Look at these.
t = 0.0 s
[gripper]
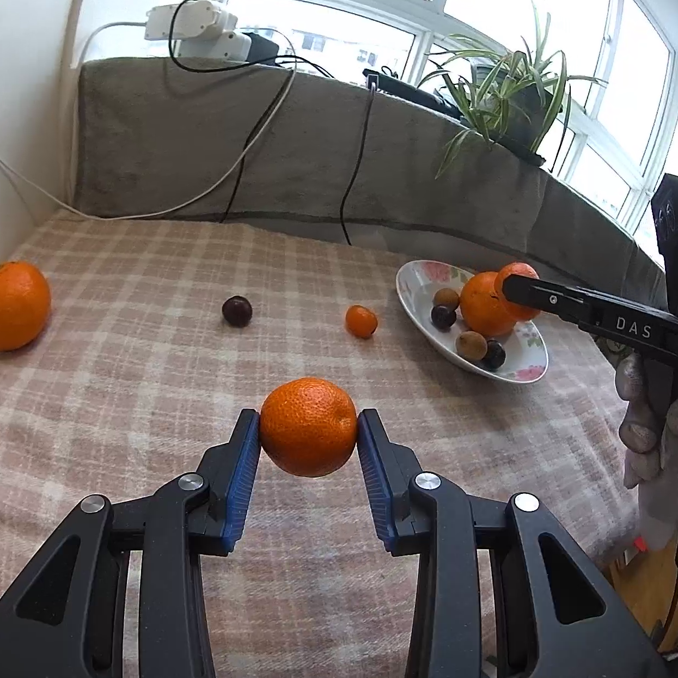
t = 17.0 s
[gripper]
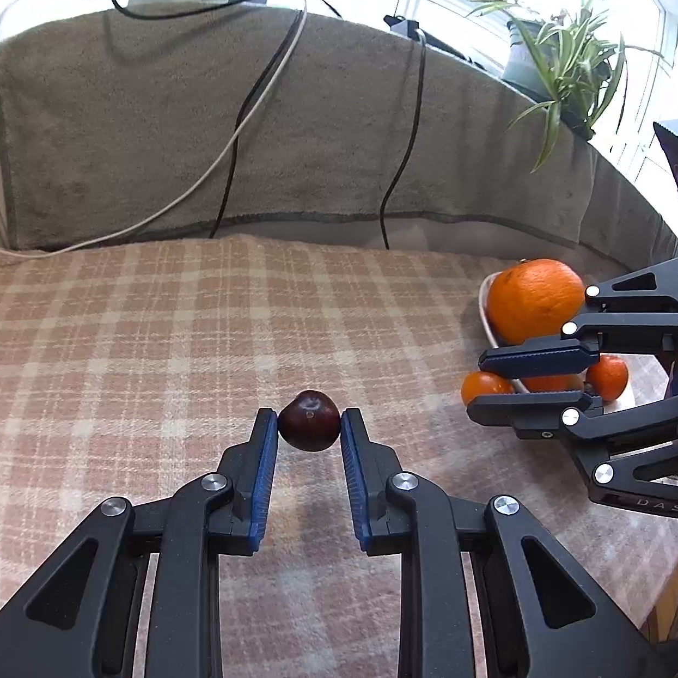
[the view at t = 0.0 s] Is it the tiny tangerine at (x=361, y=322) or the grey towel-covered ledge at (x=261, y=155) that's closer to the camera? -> the tiny tangerine
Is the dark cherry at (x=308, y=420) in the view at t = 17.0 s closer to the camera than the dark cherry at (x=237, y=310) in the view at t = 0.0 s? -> yes
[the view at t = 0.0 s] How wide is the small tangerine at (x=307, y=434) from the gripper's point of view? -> 0.033m
